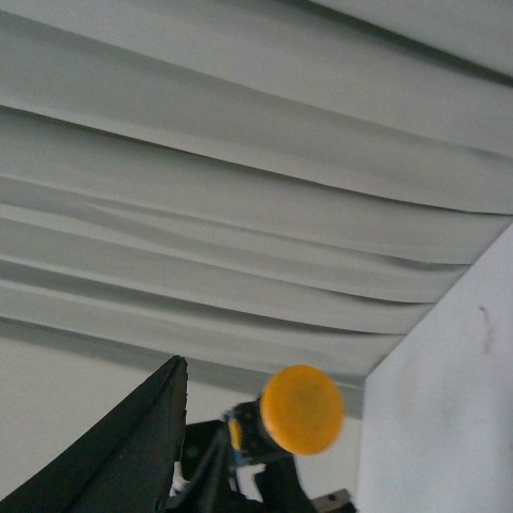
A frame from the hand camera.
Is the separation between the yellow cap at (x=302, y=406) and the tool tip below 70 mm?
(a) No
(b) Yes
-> (a) No
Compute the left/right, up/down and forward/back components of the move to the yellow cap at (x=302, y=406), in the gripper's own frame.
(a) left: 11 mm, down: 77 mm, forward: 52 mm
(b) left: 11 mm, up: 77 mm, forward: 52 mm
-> (a) left: 11 mm, down: 77 mm, forward: 52 mm
